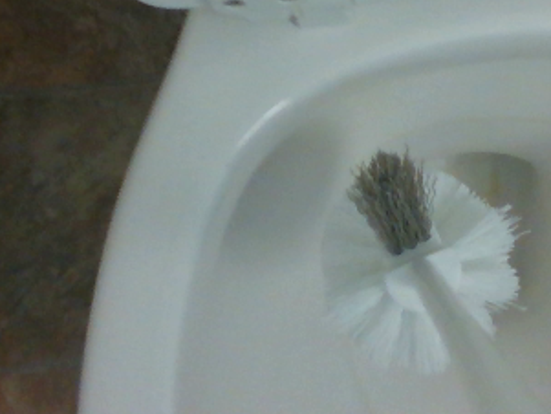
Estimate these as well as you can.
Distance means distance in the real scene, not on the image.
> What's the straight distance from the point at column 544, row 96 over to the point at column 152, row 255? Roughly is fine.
My estimate is 23 centimeters.
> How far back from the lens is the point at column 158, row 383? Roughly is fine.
Estimated at 42 centimeters.
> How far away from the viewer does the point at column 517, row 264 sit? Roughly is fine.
It's 68 centimeters away.
